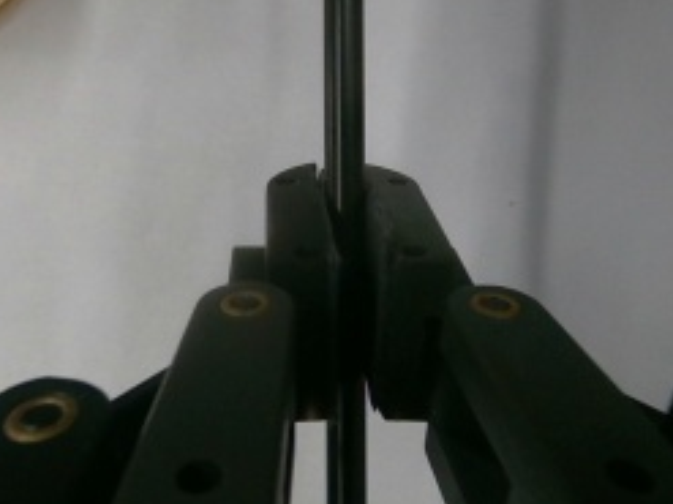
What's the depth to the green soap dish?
not in view
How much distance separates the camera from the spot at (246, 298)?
8.1 cm
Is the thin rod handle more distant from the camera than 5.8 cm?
yes
